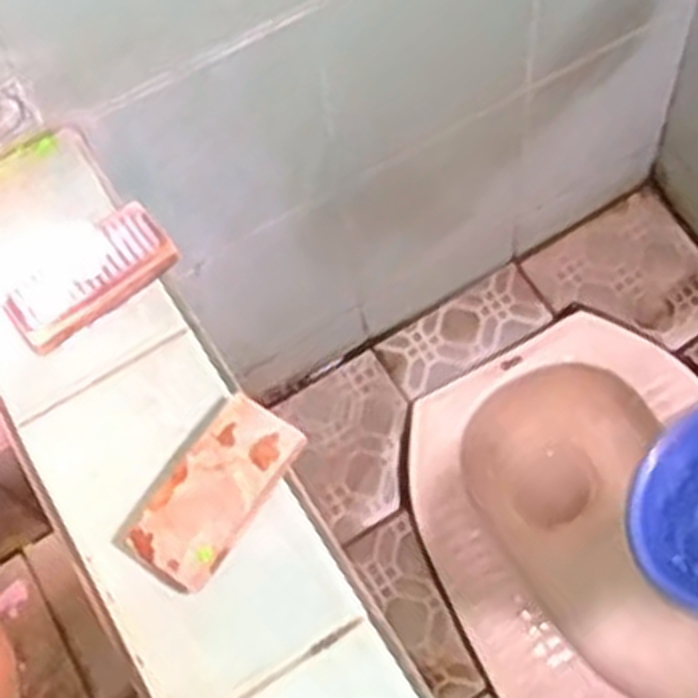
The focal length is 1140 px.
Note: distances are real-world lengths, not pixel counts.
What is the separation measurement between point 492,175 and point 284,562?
2.344 feet

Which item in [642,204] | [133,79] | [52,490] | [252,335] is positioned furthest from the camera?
[642,204]

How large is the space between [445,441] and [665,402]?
0.257 meters

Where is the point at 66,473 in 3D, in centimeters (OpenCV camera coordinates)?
(-16.3, 7.1, 67.6)

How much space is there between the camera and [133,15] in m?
0.740

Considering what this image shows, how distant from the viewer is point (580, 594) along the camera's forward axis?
1355 millimetres

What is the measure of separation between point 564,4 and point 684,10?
0.169 meters

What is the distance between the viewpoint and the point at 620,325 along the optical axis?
4.417ft

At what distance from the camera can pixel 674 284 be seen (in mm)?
1371

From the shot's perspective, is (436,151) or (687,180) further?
(687,180)

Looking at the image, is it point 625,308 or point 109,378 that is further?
point 625,308

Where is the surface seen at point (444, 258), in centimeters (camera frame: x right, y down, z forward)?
(11.4, -10.8, 134.9)

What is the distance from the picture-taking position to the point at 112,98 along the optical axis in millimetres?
782

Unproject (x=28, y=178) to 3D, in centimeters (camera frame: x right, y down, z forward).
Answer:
(-20.8, -11.1, 74.9)

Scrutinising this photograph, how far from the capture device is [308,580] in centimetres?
63.3

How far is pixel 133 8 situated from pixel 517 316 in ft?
2.441

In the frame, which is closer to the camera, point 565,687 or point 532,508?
point 565,687

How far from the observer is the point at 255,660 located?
616mm

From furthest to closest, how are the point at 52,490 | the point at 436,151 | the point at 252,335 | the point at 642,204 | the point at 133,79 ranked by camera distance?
the point at 642,204, the point at 252,335, the point at 436,151, the point at 133,79, the point at 52,490

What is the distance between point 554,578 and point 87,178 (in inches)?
32.94

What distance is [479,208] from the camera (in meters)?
1.309

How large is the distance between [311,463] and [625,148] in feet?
1.706

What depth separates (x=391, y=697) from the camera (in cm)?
60.3
